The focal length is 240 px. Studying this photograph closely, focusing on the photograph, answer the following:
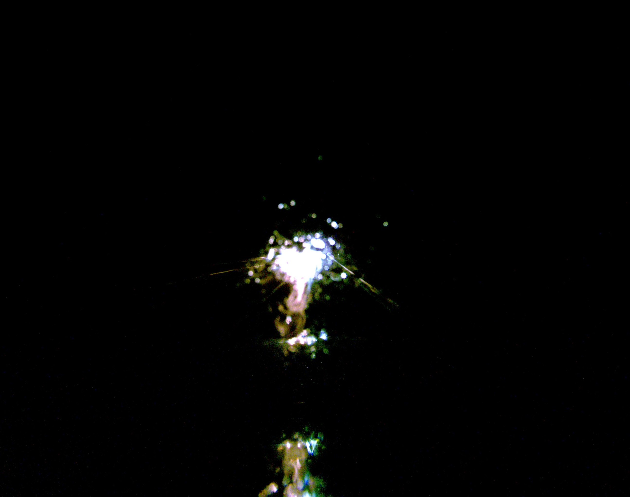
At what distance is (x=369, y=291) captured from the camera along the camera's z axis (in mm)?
8467

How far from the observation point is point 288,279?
40.3 feet

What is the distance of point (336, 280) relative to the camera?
189 feet

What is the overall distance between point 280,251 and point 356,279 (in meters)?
30.8

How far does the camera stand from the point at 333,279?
2267 inches

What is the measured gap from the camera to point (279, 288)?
30.9 feet

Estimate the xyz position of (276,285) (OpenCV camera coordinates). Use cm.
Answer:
(-180, 159, 987)

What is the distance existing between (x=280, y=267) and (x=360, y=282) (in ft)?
85.4

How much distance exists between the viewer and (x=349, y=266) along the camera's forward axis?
62.8 feet

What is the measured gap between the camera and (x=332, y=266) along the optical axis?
57914 millimetres

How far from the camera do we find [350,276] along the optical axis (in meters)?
13.3

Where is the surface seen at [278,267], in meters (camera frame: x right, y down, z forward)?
(-6.14, 3.02, 35.27)

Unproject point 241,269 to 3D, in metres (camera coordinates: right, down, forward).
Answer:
(-6.89, 1.91, 20.80)

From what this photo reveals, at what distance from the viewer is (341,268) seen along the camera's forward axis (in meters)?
18.3
